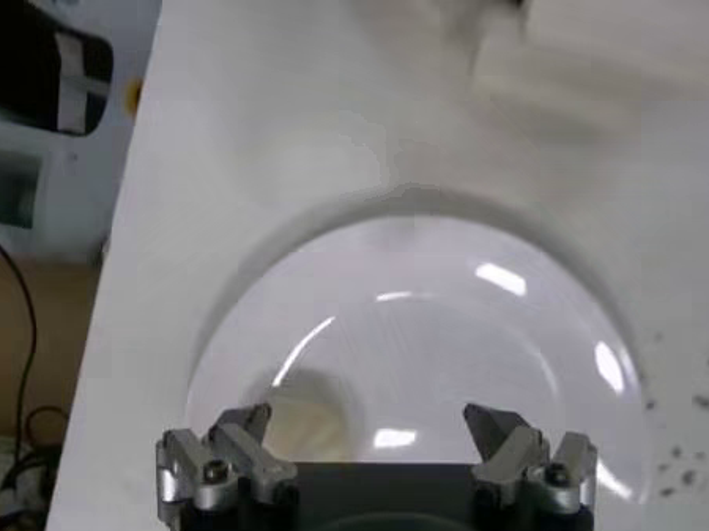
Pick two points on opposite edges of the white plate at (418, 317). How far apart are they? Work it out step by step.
Physical size ≈ 29.6 cm
Edge pixels: (245, 293), (648, 439)
Apparent size = √((648 − 245)² + (439 − 293)²) = 429 px
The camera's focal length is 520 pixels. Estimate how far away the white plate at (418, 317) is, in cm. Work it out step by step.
Distance = focal length × physical size / apparent size = 520 × 29.6 / 429 = 35.9 cm
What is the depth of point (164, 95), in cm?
36.7
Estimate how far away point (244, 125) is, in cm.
36.9
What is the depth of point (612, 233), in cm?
37.7
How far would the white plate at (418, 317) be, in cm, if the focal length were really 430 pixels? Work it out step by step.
Distance = focal length × physical size / apparent size = 430 × 29.6 / 429 = 29.7 cm
